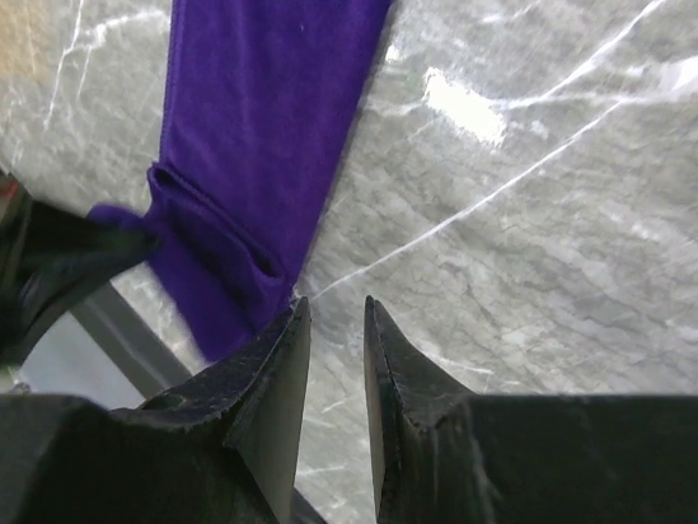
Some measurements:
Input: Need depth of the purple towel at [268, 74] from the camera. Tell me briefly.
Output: 28.2 centimetres from the camera.
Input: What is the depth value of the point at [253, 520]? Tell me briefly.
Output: It's about 8.6 centimetres away.
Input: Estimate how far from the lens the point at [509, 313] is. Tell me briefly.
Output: The point at [509, 313] sits about 25.4 centimetres away.
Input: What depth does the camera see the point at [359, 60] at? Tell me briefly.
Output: The point at [359, 60] sits about 24.6 centimetres away.
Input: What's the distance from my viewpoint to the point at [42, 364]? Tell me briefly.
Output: Close to 80.1 centimetres.
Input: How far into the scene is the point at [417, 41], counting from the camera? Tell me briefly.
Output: That's 22.6 centimetres.
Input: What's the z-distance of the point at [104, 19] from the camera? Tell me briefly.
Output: 36.1 centimetres.
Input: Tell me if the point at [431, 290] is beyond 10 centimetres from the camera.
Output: yes
